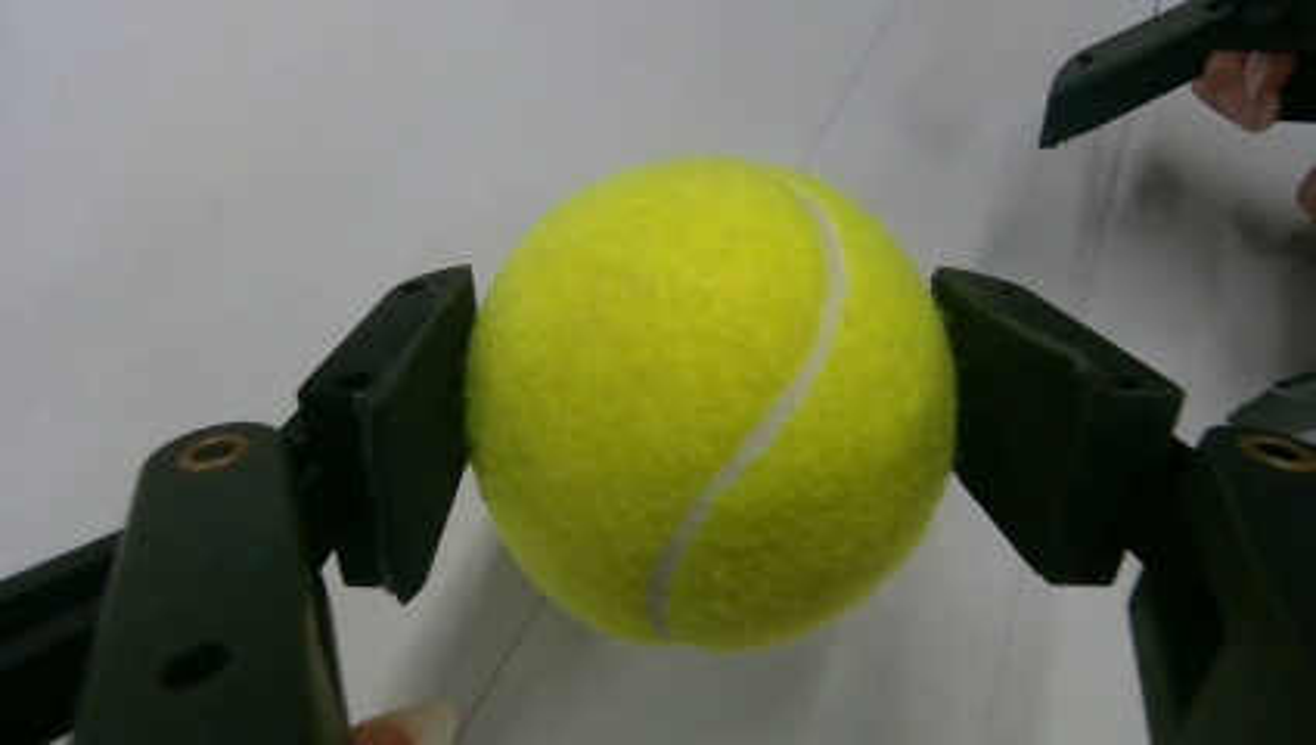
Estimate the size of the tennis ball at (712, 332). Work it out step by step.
Real span ≈ 6.3 cm
Edges: (712, 159), (712, 647)
Apparent span = 647 - 159 = 488 px
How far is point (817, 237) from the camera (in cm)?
8.2
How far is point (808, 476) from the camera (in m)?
0.075
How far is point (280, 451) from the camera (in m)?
0.072
